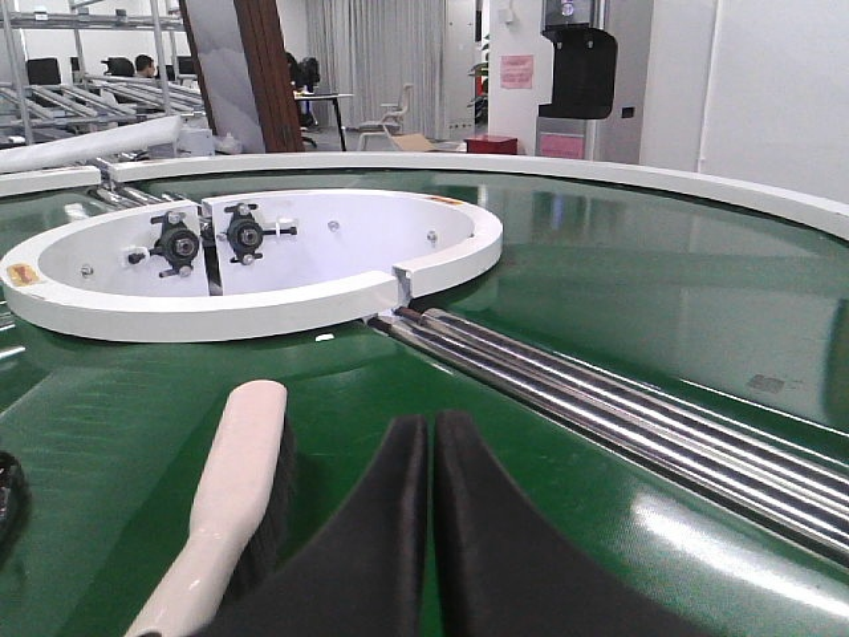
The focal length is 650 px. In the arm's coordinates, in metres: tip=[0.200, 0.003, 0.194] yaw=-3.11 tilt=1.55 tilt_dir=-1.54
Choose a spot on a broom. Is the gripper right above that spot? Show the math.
Broom: pixel (236, 490)
Spot straight below the gripper: below the image
Gap right in the image: about -0.090 m
Gap up in the image: about 0.160 m
Image right, in the arm's axes = (cos(yaw), sin(yaw)) = (cos(-3.11), sin(-3.11)) = (-1.000, -0.032)
Image up, in the arm's axes = (-sin(yaw), cos(yaw)) = (0.032, -1.000)
Move = gap right * image right + gap up * image up = -0.090 * (-1.000, -0.032) + 0.160 * (0.032, -1.000) = (0.095, -0.157) m
New position = tip + move = (0.200, 0.003) + (0.095, -0.157) = (0.295, -0.154) m
Length of the move = sqrt(0.095^2 + (-0.157)^2) = 0.184 m
Lined up (within 0.02 m)? 0.184 >= 0.02, so no
